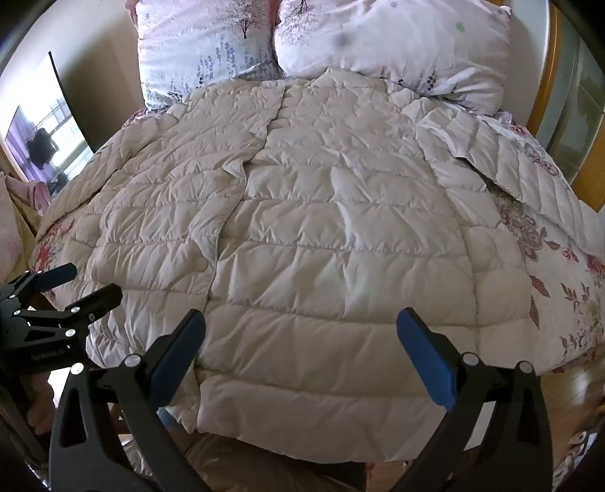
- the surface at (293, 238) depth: 158 mm
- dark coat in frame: no
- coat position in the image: (321, 235)
